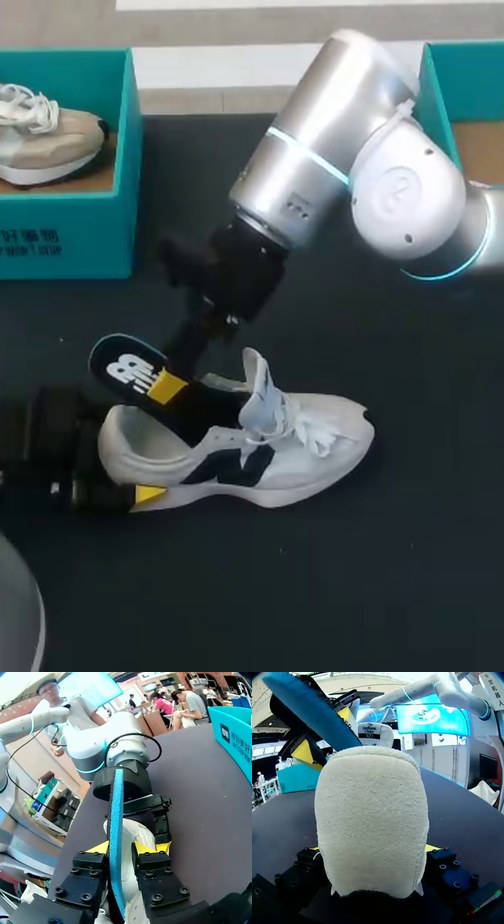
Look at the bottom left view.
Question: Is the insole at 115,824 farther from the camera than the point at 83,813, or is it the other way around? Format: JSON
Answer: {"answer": "point at 83,813"}

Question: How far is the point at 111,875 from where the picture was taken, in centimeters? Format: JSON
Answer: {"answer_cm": 7.4}

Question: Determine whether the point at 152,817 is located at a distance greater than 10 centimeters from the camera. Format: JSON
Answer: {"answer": true}

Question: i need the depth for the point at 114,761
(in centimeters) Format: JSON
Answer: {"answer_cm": 21.7}

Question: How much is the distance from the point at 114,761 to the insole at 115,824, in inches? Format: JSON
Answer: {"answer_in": 6.5}

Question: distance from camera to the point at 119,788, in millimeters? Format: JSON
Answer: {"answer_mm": 94}

